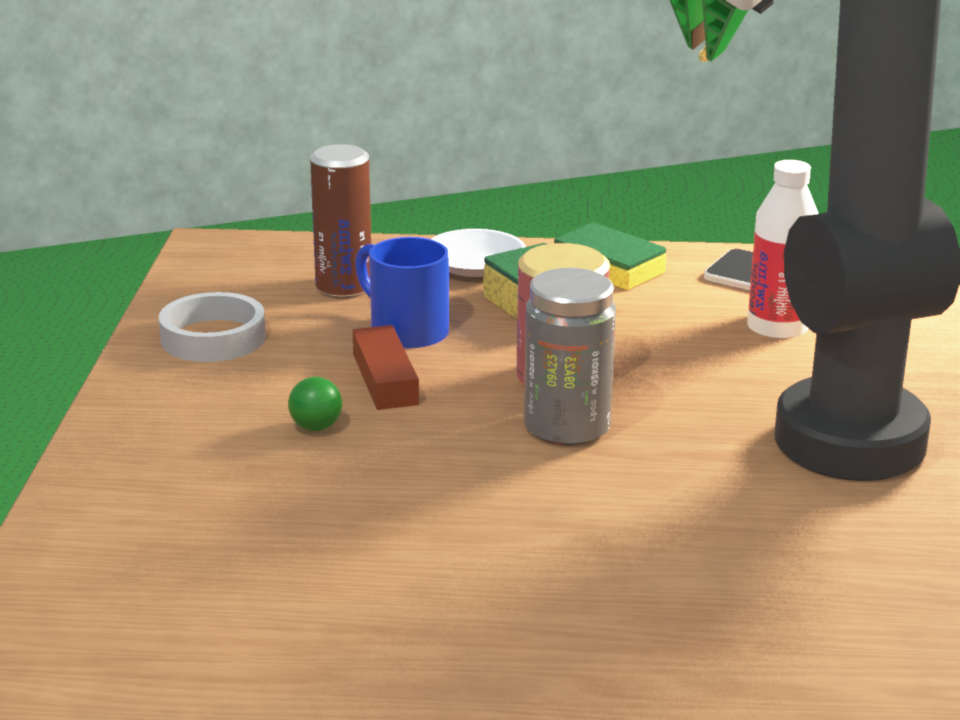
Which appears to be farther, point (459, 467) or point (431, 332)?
point (431, 332)

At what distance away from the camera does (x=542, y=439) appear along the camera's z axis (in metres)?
1.32

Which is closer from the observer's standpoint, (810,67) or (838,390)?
(838,390)

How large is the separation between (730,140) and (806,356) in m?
3.03

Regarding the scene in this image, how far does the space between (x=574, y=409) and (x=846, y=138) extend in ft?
0.95

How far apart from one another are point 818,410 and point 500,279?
355mm

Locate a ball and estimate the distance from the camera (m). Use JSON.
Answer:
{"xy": [315, 403], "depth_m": 1.314}

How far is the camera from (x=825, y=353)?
4.169 ft

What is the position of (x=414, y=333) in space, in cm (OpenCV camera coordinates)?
(-5.7, -2.3, 146.6)

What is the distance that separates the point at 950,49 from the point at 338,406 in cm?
359.5

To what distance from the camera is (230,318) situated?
59.81 inches

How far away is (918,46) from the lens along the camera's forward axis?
116.1cm

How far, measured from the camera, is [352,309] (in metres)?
1.54

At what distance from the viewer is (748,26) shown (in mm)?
4284

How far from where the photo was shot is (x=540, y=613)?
1121 millimetres

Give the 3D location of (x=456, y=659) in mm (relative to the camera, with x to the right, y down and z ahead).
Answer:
(-15, 190, 1076)

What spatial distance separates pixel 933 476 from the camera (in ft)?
4.21

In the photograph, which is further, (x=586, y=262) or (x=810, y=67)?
(x=810, y=67)
